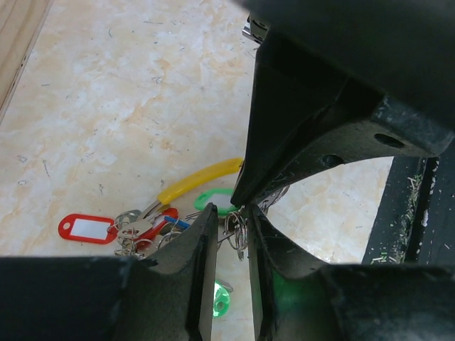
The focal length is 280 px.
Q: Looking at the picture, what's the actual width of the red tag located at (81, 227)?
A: Approximately 2.2 cm.
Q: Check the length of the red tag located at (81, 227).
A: Around 4.9 cm long.
